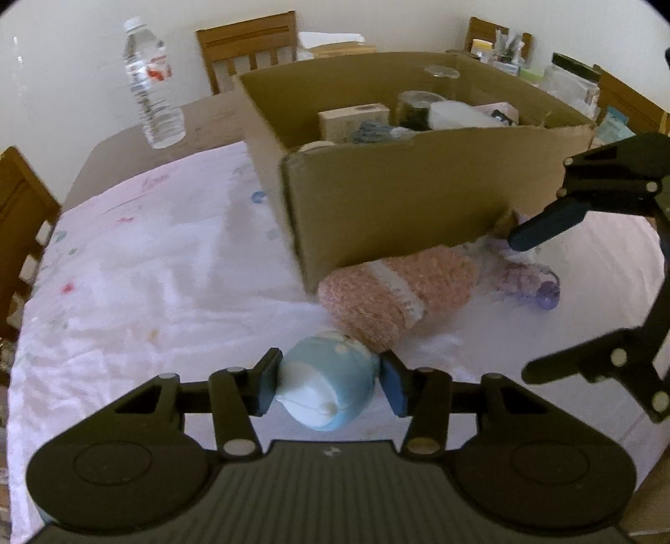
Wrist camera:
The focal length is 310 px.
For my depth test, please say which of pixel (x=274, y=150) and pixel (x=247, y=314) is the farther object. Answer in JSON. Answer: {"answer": "pixel (x=247, y=314)"}
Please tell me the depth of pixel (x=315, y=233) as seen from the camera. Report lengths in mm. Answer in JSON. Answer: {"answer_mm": 169}
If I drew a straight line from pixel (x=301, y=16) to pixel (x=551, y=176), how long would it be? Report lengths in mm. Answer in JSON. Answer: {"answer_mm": 1240}
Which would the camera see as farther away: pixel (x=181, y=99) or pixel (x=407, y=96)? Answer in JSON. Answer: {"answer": "pixel (x=181, y=99)"}
